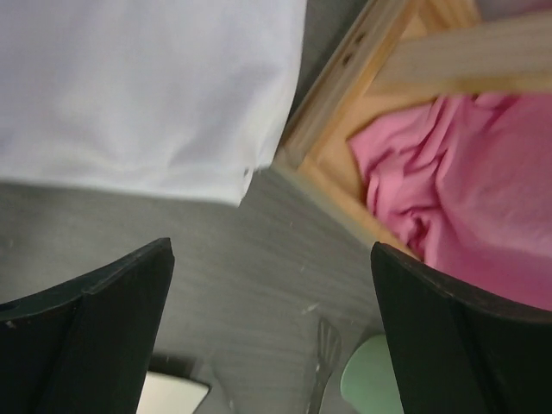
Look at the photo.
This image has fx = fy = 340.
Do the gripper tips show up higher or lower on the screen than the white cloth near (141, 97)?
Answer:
Lower
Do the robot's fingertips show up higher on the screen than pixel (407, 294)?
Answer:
Yes
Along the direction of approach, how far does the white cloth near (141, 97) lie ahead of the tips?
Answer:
0.109 m
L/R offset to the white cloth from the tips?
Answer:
Left 0.085 m
